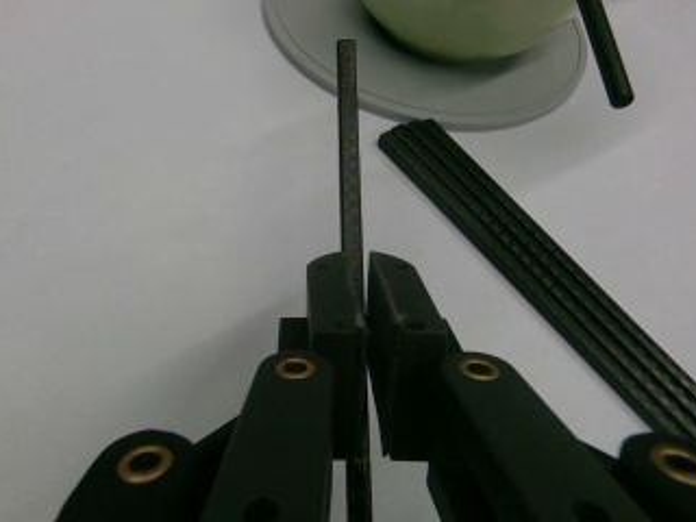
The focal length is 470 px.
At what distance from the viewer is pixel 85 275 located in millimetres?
139

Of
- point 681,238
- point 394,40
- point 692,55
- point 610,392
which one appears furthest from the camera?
point 692,55

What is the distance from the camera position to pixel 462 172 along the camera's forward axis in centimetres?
18.0

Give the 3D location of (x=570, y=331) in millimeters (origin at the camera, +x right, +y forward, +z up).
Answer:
(71, 155, -22)

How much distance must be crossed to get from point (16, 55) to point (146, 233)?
0.351 ft

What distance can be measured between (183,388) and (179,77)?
12.9 centimetres

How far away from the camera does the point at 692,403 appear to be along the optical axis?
15.0 cm

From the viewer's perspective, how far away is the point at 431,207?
175mm

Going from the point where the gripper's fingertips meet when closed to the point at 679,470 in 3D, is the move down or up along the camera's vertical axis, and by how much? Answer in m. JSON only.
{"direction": "down", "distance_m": 0.018}

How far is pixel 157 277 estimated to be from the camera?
143 millimetres

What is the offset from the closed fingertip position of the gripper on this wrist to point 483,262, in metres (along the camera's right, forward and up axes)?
(0.045, 0.054, 0.006)

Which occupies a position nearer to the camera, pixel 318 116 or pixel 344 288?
pixel 344 288

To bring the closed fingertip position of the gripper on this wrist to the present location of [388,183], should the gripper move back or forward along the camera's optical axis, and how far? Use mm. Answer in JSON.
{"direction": "forward", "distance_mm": 65}

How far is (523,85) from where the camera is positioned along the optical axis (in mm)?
214

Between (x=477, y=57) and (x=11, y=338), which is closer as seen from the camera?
(x=11, y=338)

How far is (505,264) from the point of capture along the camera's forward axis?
16.4 cm

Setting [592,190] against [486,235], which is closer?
[486,235]

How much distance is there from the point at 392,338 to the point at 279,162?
0.11 m

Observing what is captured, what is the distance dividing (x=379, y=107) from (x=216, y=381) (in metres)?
0.12

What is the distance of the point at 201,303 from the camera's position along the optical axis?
14.2 cm

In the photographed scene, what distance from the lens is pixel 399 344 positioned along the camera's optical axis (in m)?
0.08

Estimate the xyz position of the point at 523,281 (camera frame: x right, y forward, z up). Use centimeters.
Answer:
(5.8, 16.1, -0.7)

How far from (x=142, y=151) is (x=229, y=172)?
3.3cm

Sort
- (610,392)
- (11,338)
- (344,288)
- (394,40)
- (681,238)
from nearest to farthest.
(344,288) → (11,338) → (610,392) → (681,238) → (394,40)

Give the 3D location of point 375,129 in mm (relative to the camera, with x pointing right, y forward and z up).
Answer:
(11, 191, 53)

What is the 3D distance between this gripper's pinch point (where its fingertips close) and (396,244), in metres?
0.06

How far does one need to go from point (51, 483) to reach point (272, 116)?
0.14m
